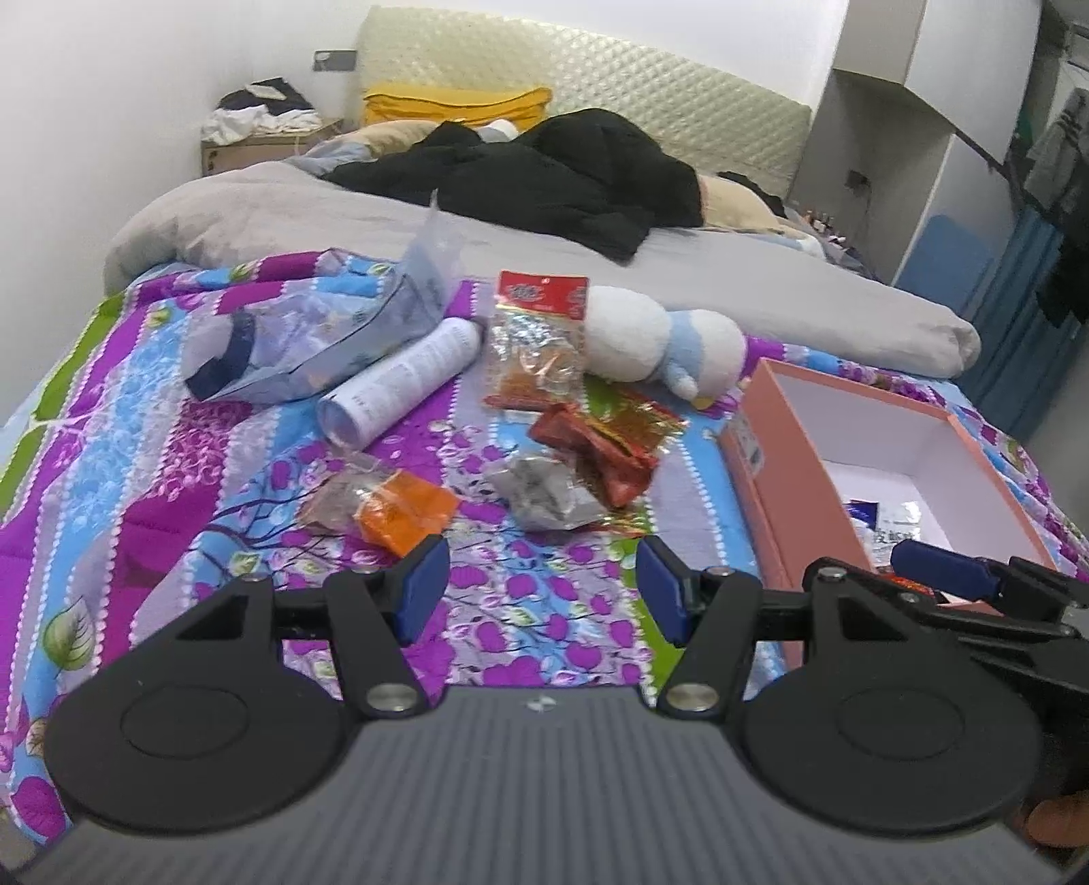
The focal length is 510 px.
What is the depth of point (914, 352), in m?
0.863
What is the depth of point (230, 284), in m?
0.549
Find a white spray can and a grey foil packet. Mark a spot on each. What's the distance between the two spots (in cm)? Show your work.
White spray can: at (402, 382), depth ≈ 45.6 cm
Grey foil packet: at (545, 494), depth ≈ 43.4 cm
Difference in the image plane ≈ 16.4 cm
Depth difference = 45.6 - 43.4 = 2.2 cm
Distance = sqrt(difference in the image plane^2 + depth difference^2) = sqrt(16.4^2 + 2.2^2) = 16.5 cm
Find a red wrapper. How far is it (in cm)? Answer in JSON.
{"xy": [599, 453], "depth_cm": 46.4}
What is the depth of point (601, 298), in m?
0.546
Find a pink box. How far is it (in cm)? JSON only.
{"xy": [783, 477], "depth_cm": 41.9}
